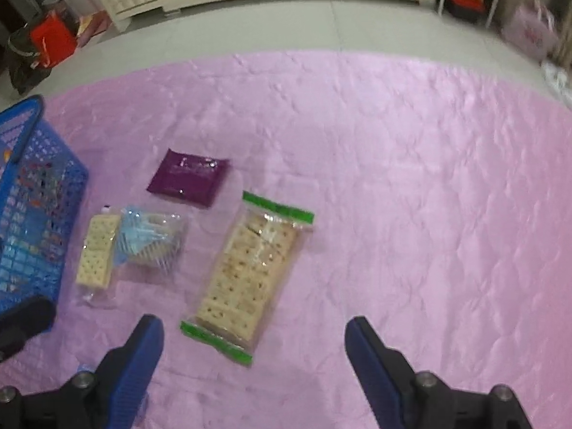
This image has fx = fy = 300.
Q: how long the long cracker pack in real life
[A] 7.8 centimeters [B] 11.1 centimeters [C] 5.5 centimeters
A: B
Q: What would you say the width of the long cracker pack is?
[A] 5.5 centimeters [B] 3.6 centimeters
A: A
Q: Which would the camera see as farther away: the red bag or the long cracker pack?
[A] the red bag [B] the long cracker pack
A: A
